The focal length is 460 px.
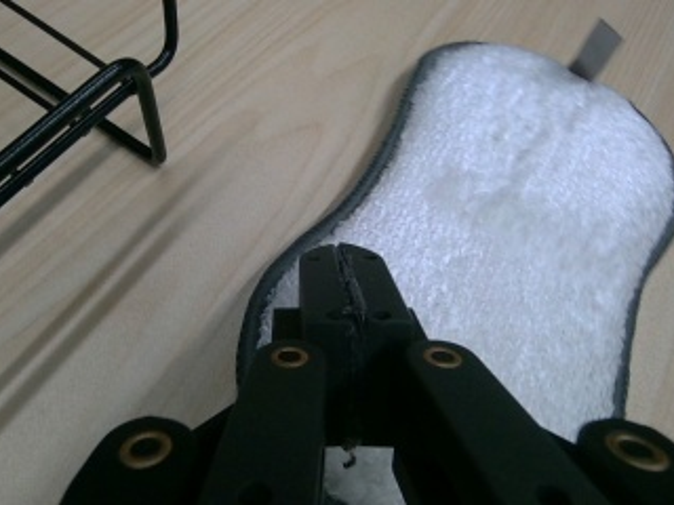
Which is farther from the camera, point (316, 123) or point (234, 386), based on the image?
point (316, 123)

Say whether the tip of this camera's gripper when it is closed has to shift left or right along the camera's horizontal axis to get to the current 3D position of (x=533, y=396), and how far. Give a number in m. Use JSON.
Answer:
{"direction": "right", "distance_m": 0.047}

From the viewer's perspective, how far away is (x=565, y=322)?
141mm

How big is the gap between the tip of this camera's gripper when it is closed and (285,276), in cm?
2.2

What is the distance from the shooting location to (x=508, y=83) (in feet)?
0.579

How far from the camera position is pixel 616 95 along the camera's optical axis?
18.8 centimetres

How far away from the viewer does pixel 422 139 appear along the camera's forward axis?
0.162 m

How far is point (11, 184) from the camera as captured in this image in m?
0.092

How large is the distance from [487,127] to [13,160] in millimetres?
144

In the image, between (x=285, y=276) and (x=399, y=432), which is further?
(x=285, y=276)

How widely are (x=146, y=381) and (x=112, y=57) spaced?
11.4cm

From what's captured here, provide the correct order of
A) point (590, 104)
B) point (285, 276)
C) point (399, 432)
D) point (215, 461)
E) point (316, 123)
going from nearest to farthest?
point (215, 461) → point (399, 432) → point (285, 276) → point (316, 123) → point (590, 104)

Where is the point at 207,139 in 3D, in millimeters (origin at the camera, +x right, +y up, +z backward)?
(-43, 37, -148)

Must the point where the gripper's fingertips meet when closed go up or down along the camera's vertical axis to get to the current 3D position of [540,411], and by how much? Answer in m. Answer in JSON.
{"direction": "down", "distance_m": 0.029}

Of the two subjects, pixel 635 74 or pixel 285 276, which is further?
pixel 635 74

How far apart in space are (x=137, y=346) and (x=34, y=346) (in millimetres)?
27

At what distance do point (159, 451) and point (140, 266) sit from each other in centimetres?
8.3

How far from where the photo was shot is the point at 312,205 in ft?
0.476

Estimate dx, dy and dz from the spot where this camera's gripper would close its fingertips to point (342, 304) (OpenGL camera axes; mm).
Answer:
(1, -2, 29)

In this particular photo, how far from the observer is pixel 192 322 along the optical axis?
0.404 ft

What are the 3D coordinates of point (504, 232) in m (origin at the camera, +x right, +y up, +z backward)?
(0.053, 0.006, -0.150)

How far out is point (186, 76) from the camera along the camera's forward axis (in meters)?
0.157

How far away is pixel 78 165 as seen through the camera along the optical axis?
0.136 metres

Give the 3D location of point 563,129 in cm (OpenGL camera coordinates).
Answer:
(8.0, 4.4, -17.0)

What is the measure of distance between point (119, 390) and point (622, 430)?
106 millimetres

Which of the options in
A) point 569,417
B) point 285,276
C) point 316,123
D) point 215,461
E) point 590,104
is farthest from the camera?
point 590,104
